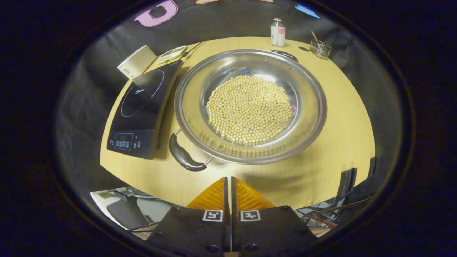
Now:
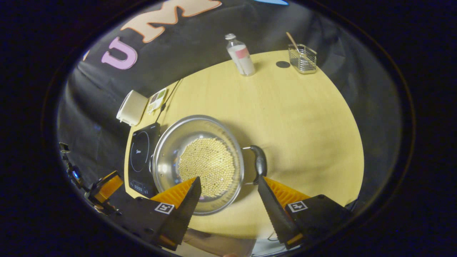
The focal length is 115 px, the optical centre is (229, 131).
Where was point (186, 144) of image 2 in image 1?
[224, 79]
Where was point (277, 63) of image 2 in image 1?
[299, 47]
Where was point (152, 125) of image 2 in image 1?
[173, 62]
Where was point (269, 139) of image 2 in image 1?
hidden
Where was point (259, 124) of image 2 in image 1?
hidden
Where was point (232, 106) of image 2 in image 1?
hidden
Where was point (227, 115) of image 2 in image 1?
hidden
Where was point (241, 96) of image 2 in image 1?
hidden
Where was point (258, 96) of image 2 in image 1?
hidden
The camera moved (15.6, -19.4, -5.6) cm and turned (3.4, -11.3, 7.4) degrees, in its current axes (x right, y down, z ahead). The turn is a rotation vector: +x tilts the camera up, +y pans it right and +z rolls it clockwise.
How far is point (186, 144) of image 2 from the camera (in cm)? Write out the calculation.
Same point in image 1: (224, 79)
Lens distortion: too large to triangulate
Depth: about 34.3 cm
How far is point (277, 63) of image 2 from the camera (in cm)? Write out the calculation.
Same point in image 1: (299, 47)
Lens distortion: too large to triangulate
Depth: about 34.5 cm
